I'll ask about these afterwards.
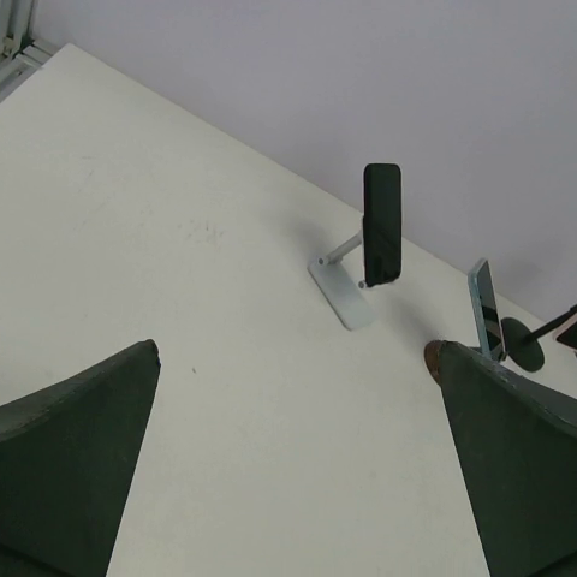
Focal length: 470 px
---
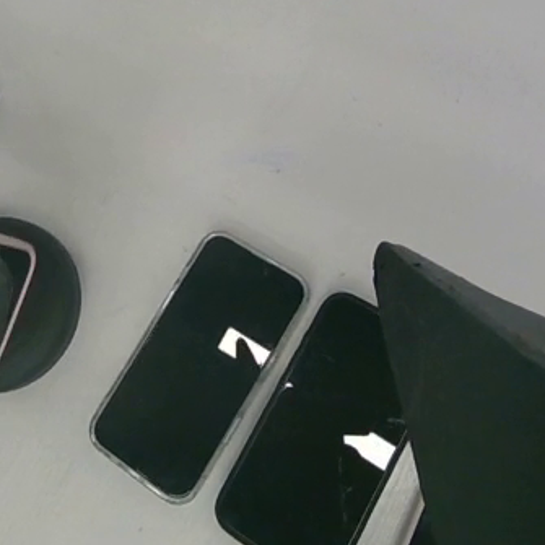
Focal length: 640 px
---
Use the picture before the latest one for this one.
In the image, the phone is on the right.
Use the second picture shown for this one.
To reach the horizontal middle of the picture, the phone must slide right.
